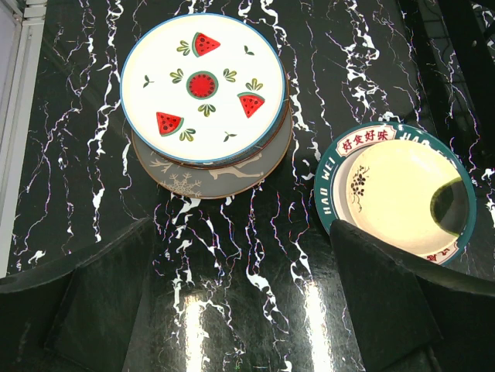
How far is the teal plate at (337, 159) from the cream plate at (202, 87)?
Somewhere around 20.0 centimeters.
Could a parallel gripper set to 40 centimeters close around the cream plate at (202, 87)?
yes
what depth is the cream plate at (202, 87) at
I'd estimate 39.0 centimeters.
